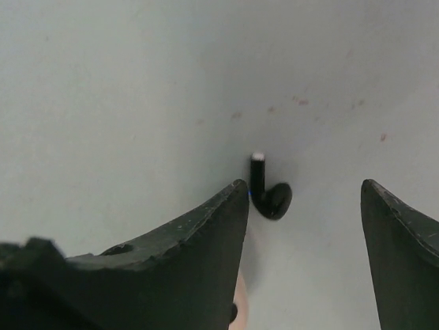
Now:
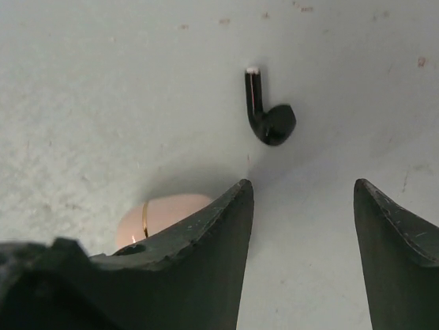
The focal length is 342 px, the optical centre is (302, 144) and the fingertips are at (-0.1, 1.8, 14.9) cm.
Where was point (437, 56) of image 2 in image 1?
[394, 132]
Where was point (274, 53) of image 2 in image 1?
[276, 141]
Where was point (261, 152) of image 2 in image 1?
[265, 226]
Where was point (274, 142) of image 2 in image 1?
[275, 216]
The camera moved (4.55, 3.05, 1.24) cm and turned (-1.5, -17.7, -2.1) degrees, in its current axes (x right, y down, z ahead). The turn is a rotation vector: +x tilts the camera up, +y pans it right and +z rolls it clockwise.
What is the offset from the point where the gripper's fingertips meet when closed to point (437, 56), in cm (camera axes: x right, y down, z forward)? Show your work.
Match in image 1: (394, 132)
Lens distortion: small
Without the rotation = (394, 132) rotated by (1.5, 17.7, 2.1) degrees = (523, 127)
Parallax in x = 523 − 437 = 86 px
Pixels from centre = 523 − 302 = 221 px
Depth = (focal length × move right − pixels from centre × move ahead) ÷ parallax = (342 × 4.55 − 221 × 1.24) ÷ 86 = (1556.1 − 274.04) ÷ 86 = 1282.06 ÷ 86 = 14.9 cm
Right of the camera = (x − centre x) × depth ÷ focal length = (437 − 302) × 14.9 ÷ 342 = 5.9 cm
Down from the camera = (y − centre y) × depth ÷ focal length = (56 − 144) × 14.9 ÷ 342 = -3.8 cm
From the fingertips = (right, down, depth) − fingertips = (5.9, -3.8, 14.9) − (-0.1, 1.8, 14.9) = (6.0, -5.6, 0.0) cm
Between the fingers? no
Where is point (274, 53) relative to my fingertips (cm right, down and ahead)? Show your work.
Match in image 1: (276, 141)
Lens distortion: small
Without the rotation = (276, 141) rotated by (1.5, 17.7, 2.1) degrees = (383, 133)
Parallax in x = 383 − 274 = 109 px
Pixels from centre = 383 − 302 = 81 px
Depth = (focal length × move right − pixels from centre × move ahead) ÷ parallax = (342 × 4.55 − 81 × 1.24) ÷ 109 = (1556.1 − 100.44) ÷ 109 = 1455.66 ÷ 109 = 13.4 cm
Right of the camera = (x − centre x) × depth ÷ focal length = (274 − 302) × 13.4 ÷ 342 = -1.1 cm
Down from the camera = (y − centre y) × depth ÷ focal length = (53 − 144) × 13.4 ÷ 342 = -3.6 cm
From the fingertips = (right, down, depth) − fingertips = (-1.1, -3.6, 13.4) − (-0.1, 1.8, 14.9) = (-1.0, -5.4, -1.5) cm
Between the fingers? no
